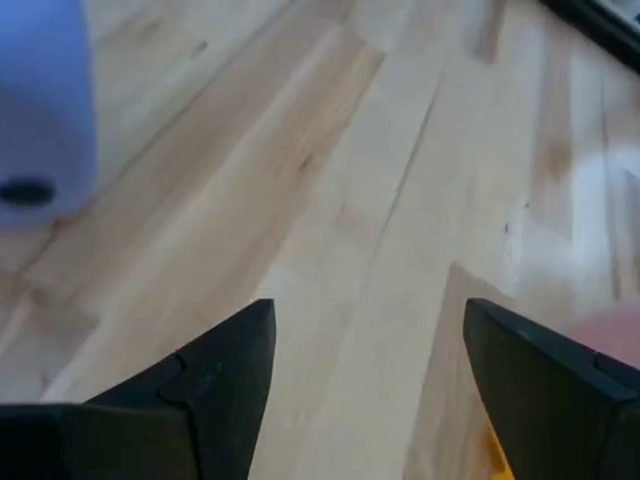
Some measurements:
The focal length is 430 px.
Q: Judge whether the point at (x=418, y=259) lies more than 60 cm away from the camera. Write 1 for yes and 0 for no.
A: 0
Q: If you measured from the camera, would the point at (x=426, y=174) or the point at (x=455, y=74) be closer? Reply in plain English.
A: Pretty sure it's the point at (x=426, y=174).
Q: how far away is the point at (x=39, y=223) from the camera in this shot
(Unit: centimeters) A rough figure will do. Reply in plain English.
A: Depth: 17 cm.
Q: From where this photo was taken, how far away is the point at (x=64, y=316)? (Unit: centimeters) A rough figure will do. Reply in plain English.
A: Depth: 16 cm.
Q: What's the camera's distance to the point at (x=72, y=76)? (Unit: centimeters) A rough figure will do. Reply in plain English.
A: Roughly 12 cm.
